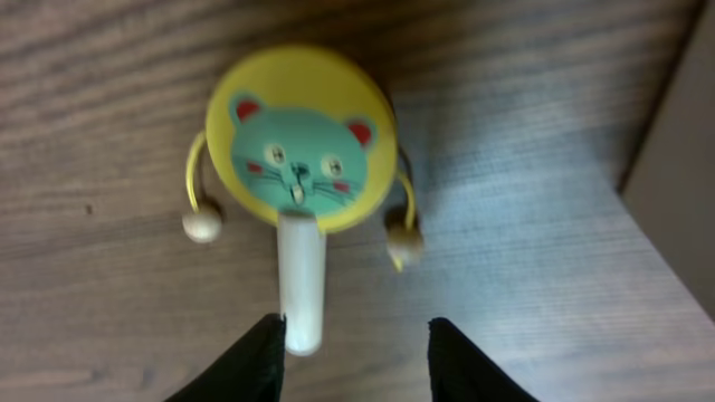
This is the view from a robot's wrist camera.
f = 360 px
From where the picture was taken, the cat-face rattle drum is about 3.6 inches away.
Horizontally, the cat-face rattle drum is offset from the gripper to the left.
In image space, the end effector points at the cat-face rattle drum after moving up.
